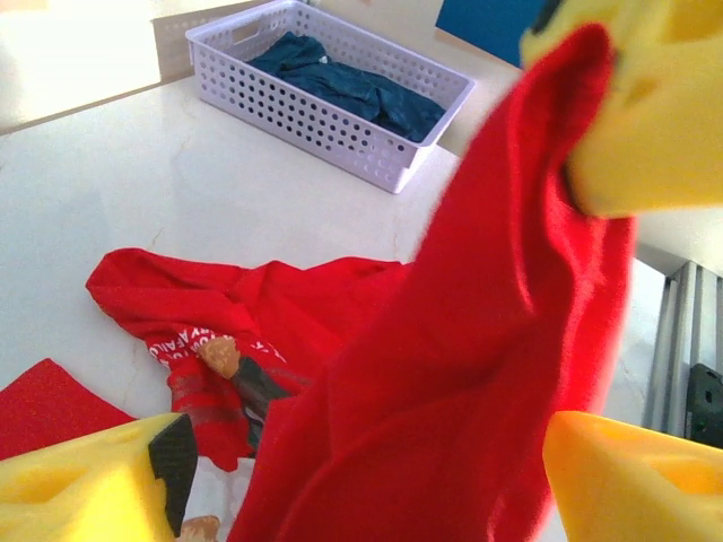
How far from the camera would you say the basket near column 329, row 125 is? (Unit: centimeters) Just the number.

53.9

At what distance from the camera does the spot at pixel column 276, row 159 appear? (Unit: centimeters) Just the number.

55.7

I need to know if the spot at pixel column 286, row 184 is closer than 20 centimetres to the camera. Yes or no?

No.

